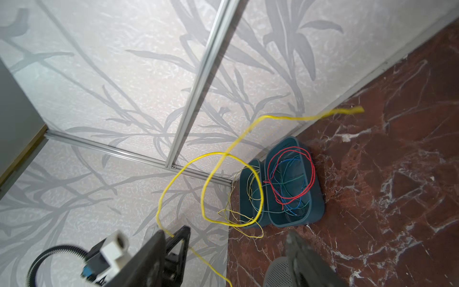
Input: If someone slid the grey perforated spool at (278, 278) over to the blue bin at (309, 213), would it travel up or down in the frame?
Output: up
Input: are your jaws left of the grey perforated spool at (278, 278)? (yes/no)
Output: Yes.
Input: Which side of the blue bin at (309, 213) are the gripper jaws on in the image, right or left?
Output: left
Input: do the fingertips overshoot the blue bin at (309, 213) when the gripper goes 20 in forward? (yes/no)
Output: Yes.
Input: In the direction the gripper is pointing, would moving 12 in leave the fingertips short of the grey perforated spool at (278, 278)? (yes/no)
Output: No.
